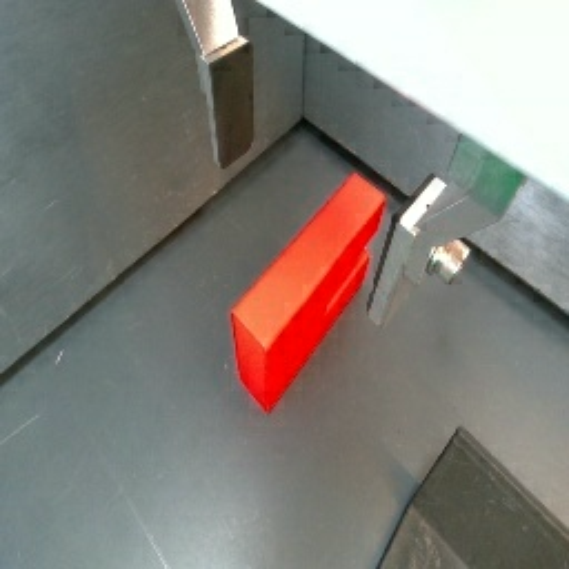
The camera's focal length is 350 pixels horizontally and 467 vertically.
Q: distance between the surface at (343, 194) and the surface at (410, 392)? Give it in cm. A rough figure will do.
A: My estimate is 10 centimetres.
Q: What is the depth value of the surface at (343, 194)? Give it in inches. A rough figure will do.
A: Approximately 8 inches.
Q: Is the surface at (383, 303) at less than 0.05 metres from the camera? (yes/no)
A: no
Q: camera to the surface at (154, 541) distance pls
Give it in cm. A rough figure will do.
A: I'd say 18 centimetres.
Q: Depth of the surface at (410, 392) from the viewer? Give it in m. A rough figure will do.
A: Estimated at 0.21 metres.
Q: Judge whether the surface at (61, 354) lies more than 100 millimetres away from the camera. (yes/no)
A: yes
